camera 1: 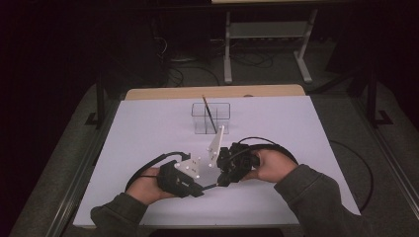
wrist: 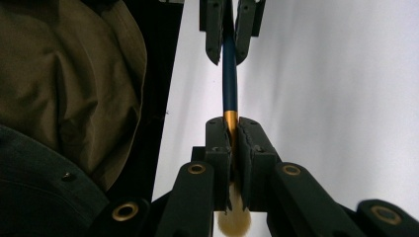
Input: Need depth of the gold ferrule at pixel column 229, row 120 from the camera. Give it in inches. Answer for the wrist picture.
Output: 3.8
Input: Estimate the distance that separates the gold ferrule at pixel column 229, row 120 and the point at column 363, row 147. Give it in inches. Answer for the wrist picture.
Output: 6.8
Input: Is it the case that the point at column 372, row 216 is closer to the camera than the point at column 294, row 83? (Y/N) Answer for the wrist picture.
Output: Y
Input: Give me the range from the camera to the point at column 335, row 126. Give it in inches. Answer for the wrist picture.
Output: 8.0
